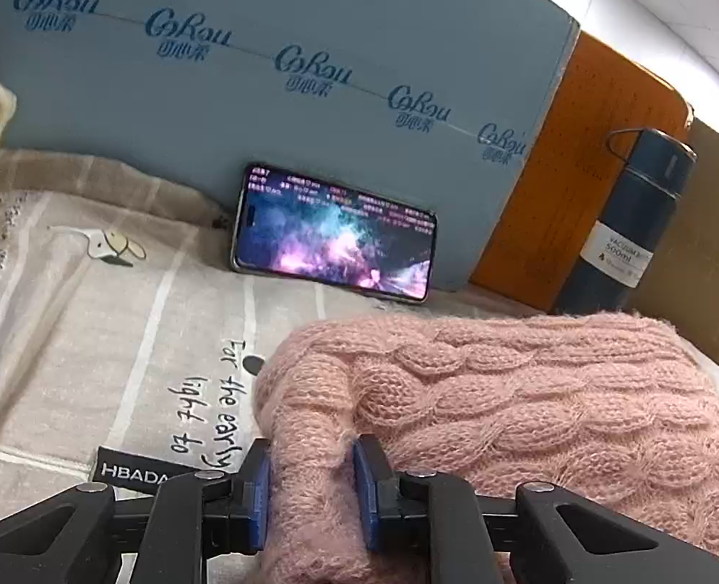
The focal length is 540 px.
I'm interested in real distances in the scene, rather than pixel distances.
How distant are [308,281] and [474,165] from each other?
0.171 metres

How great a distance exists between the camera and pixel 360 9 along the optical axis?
0.330m

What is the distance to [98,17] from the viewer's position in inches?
10.55

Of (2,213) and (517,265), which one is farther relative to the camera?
(517,265)

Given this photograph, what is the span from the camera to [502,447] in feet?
0.439

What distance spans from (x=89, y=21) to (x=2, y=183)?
0.112m

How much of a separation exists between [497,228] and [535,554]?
462 millimetres

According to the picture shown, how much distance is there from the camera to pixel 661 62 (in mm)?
4062

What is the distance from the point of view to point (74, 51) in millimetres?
271

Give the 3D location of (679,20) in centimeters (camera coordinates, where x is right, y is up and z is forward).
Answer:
(280.5, 236.6, 365.9)

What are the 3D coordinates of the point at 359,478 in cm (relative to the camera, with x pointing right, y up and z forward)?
(0.0, -4.1, 11.5)

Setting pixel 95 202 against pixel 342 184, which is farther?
pixel 342 184

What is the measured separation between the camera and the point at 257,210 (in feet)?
1.146

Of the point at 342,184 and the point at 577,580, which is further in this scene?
the point at 342,184

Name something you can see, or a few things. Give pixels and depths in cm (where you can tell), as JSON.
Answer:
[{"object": "pink sweater", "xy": [520, 392]}, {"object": "phone", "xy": [334, 241], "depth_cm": 37.8}, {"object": "sheet", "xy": [86, 343], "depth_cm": 20.5}]

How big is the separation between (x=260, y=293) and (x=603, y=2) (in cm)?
473.2

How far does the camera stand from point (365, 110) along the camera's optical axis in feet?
1.202

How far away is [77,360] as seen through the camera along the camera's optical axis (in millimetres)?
195
